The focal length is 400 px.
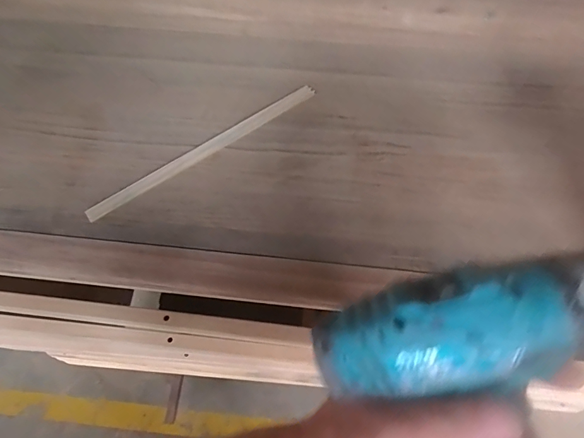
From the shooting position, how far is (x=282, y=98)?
0.527 meters

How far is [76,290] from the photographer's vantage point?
0.521 meters

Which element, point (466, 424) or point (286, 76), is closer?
point (466, 424)

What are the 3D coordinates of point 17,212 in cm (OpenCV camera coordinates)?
(-32.4, -0.8, 47.0)

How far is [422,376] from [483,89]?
0.462 meters

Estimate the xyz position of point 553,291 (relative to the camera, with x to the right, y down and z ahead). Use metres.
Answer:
(0.115, 0.032, 0.175)

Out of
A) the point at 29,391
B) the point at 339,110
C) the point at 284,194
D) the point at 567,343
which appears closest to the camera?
the point at 567,343

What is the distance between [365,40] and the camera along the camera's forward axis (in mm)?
558

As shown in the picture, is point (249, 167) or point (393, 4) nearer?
point (249, 167)

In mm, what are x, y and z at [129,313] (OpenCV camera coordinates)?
(-213, 125, 524)

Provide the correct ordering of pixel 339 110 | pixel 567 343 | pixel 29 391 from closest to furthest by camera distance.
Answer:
pixel 567 343
pixel 339 110
pixel 29 391

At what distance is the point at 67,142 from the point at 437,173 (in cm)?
46.6

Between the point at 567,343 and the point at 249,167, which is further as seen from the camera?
the point at 249,167

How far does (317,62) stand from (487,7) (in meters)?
0.235

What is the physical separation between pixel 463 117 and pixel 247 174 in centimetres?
28.8

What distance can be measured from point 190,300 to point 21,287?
231 millimetres

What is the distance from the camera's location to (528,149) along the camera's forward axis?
1.624 feet

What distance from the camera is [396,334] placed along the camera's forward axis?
18.9 centimetres

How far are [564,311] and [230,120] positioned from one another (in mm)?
429

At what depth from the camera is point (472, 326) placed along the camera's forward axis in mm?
179

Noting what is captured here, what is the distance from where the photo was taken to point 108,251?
1.449ft

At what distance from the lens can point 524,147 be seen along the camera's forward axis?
0.496m

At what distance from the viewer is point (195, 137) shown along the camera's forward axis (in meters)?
0.506
